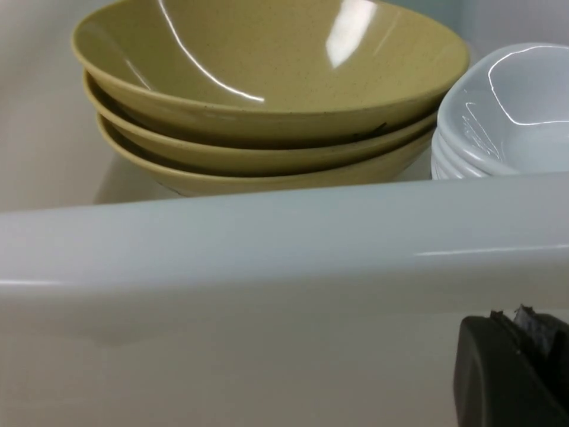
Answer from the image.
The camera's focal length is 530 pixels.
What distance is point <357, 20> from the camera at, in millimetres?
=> I'd estimate 388mm.
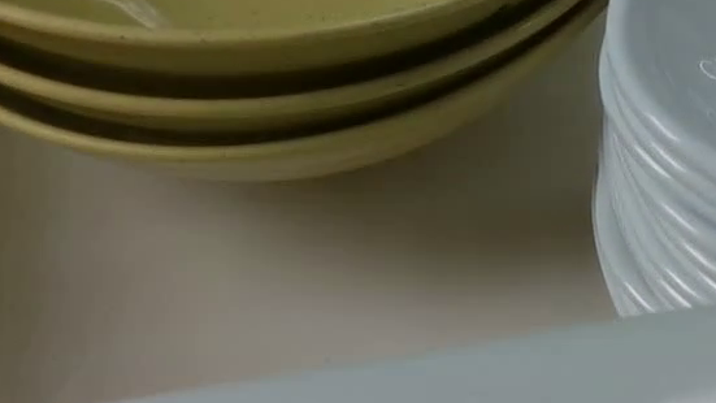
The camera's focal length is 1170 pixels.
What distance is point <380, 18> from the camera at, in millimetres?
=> I'd estimate 242mm.
